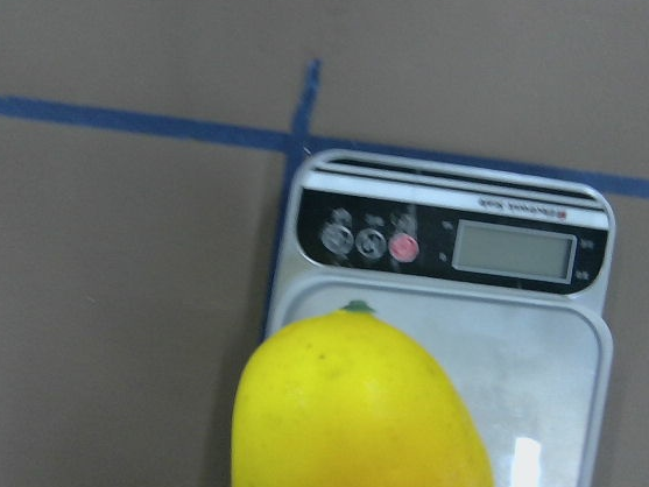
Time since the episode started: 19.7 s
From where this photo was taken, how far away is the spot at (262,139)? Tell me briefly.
Approximately 24.7 centimeters.
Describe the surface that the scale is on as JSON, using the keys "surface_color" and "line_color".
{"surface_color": "grey-brown", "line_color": "blue"}
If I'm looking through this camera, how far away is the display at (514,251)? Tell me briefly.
I'd estimate 23.6 centimeters.
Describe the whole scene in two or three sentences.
A bright yellow, rounded object that looks like a lemon with a small green tip is in the foreground, in front of a light-coloured digital scale. The scale has a dark control panel with round buttons, one of them pinkish red, and a grey screen. Blue lines that look like tape cross the dull grey-brown surface around it.
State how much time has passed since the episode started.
19.7 s have passed since the episode started.
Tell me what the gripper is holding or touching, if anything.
No gripper fingers are visible, so it isn't clear whether the yellow lemon-like object close to the camera is being held.
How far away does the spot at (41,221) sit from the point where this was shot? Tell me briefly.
Depth: 24.0 centimeters.
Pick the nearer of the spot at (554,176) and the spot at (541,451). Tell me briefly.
The nearer one is the spot at (541,451).
